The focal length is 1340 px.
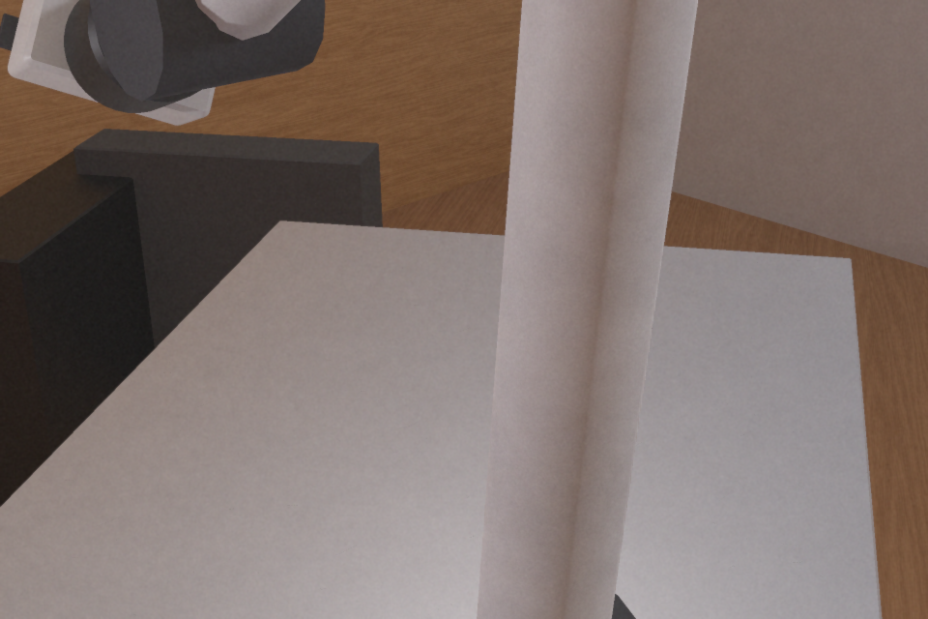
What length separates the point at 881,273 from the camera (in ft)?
11.685

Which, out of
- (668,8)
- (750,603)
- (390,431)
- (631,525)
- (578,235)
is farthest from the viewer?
(390,431)

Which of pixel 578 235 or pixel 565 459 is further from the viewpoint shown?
pixel 565 459

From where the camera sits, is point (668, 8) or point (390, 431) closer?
point (668, 8)

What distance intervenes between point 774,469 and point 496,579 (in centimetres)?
62.0

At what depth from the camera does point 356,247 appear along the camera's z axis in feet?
5.016

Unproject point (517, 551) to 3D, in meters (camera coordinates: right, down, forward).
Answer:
(0.020, 0.088, 0.490)

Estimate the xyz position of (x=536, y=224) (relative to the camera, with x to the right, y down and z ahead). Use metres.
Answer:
(0.023, -0.027, 0.427)

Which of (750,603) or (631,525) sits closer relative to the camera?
(750,603)

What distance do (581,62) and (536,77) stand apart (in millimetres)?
18

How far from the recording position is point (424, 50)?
156.52 inches

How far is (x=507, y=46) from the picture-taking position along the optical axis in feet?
13.798

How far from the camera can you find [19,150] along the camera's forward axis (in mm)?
3191

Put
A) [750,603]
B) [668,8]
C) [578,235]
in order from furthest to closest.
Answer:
[750,603]
[578,235]
[668,8]

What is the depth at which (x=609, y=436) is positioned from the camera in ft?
1.519

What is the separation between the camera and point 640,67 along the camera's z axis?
1.295 ft

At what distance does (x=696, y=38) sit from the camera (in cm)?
392.7

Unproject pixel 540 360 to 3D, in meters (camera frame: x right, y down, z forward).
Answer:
(0.026, 0.017, 0.448)

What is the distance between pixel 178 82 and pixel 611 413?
0.227 m

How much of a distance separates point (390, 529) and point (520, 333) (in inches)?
23.12

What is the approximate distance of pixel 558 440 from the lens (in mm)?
460

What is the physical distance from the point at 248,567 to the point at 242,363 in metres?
0.331

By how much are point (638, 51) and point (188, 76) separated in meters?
0.225
